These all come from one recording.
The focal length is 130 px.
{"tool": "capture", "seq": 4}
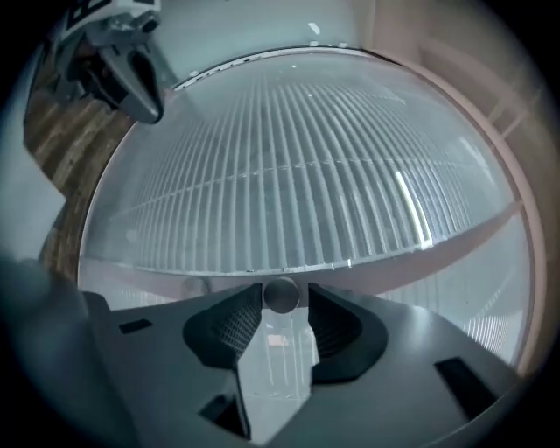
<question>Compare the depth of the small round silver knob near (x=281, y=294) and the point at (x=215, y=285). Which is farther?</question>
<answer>The point at (x=215, y=285).</answer>
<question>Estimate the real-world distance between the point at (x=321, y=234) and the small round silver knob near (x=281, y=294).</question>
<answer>Best guess: 3.7 inches.</answer>
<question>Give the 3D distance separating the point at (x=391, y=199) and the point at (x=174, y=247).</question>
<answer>My estimate is 14.3 inches.</answer>
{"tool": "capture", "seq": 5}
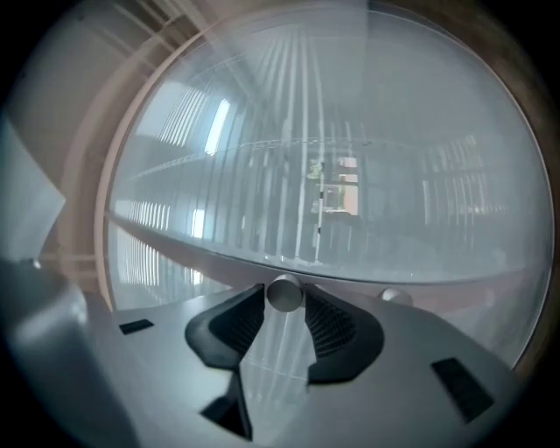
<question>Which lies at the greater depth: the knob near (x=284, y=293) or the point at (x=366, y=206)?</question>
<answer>Probably the point at (x=366, y=206).</answer>
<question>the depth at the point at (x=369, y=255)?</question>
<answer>Close to 4.6 inches.</answer>
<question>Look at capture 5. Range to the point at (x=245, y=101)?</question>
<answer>Somewhere near 7.6 inches.</answer>
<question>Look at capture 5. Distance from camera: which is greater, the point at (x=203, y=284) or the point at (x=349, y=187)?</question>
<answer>The point at (x=203, y=284) is the farther one.</answer>
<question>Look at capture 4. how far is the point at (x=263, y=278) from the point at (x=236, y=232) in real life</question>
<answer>Straight line: 3.3 inches.</answer>
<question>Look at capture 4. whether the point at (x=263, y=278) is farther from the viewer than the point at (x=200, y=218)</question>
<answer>No</answer>
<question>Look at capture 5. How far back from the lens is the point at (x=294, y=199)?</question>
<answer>It's about 5.9 inches away.</answer>
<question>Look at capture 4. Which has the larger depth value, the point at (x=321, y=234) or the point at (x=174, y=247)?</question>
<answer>The farther one is the point at (x=174, y=247).</answer>
